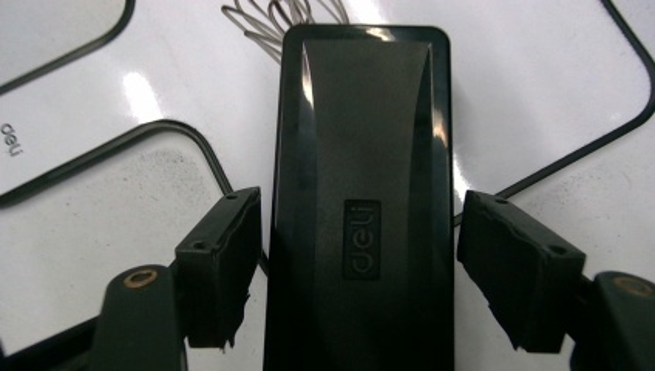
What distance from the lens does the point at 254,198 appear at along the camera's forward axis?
0.283ft

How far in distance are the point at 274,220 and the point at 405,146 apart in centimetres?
3.6

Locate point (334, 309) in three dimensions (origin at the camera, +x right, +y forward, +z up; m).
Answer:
(0.002, 0.077, -0.029)

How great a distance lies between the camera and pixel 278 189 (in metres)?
0.08

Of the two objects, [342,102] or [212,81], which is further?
[212,81]

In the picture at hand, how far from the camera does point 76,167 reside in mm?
123

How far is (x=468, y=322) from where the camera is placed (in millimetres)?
117

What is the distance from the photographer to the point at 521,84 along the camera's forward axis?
0.409 ft

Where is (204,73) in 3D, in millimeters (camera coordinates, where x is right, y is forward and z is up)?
(-46, 127, 42)

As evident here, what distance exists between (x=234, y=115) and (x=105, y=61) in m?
0.06

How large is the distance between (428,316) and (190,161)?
97 mm

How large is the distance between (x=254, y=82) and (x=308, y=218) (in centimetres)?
6.9

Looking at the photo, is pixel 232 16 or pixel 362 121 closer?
pixel 362 121

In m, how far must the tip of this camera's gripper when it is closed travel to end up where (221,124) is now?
0.06

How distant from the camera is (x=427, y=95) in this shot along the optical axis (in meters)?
0.08

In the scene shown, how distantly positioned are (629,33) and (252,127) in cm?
14.7

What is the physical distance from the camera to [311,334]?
0.08 metres

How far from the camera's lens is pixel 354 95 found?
0.273 ft

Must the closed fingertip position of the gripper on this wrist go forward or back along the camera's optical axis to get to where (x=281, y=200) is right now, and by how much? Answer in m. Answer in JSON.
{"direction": "back", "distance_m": 0.031}

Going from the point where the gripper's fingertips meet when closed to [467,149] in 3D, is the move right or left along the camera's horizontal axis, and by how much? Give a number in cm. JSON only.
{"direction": "right", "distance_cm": 4.2}

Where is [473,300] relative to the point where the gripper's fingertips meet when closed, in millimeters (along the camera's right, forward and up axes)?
(41, 2, -33)

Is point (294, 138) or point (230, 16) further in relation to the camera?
point (230, 16)

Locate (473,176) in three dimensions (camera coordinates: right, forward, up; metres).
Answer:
(0.053, 0.120, 0.003)

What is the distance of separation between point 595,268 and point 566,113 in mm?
57

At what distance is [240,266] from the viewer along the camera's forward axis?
2.87 inches
